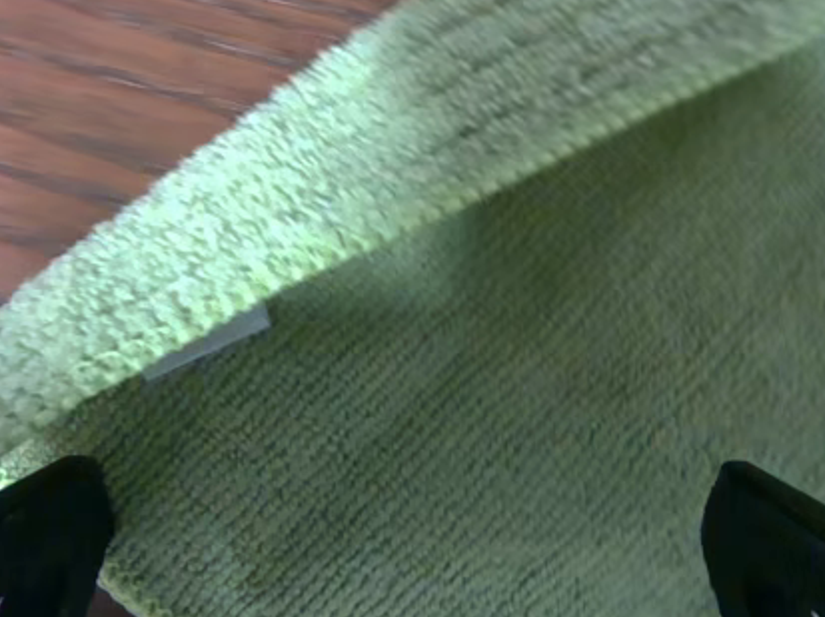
How much should the claw move across and up or down to aim at the green fabric at column 740, row 292 in centimetres?
5.8 centimetres to the right, 2.0 centimetres up.
How much should the claw move across and up or down to aim at the small white tag at column 250, row 322 in centimetres?
2.3 centimetres to the left, 2.0 centimetres up.
Please tell me the depth of the green fabric at column 740, row 292 as seen from the camera. [centimetres]
10.9 centimetres.
The small white tag at column 250, row 322 — how far ahead of the fingertips along the approach axis in centimetres?
1.7 centimetres.
